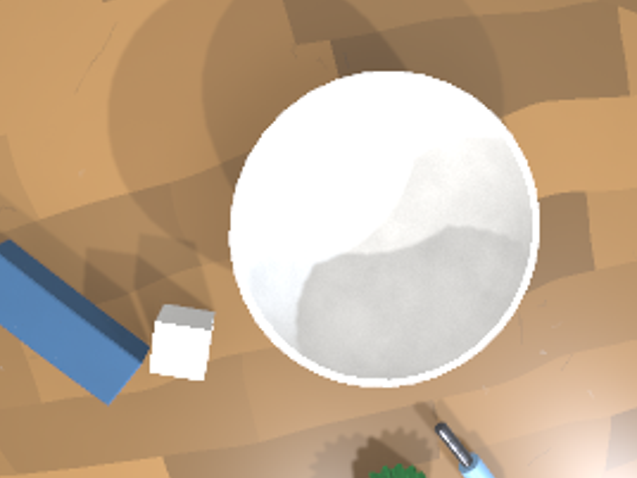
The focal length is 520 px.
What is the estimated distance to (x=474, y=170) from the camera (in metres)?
0.196

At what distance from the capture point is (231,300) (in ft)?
0.685

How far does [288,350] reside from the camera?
181 millimetres

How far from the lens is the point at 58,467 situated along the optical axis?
21.5 centimetres

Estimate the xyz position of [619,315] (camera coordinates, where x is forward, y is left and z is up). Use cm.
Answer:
(23.2, -15.2, -3.1)

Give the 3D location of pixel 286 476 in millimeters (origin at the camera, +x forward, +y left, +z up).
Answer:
(229, 13, -112)

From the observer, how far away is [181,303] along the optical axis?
0.677 ft

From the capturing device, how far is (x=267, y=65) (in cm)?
19.2

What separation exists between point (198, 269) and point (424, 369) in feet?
0.316

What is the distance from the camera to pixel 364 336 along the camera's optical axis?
204 mm

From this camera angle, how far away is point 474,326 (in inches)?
7.71

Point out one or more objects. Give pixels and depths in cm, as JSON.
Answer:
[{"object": "cube", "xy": [181, 341], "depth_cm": 18.8}, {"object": "block", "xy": [55, 322], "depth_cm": 18.3}, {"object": "plug", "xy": [474, 469], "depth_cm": 22.7}, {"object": "bowl", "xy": [383, 229], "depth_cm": 20.6}]
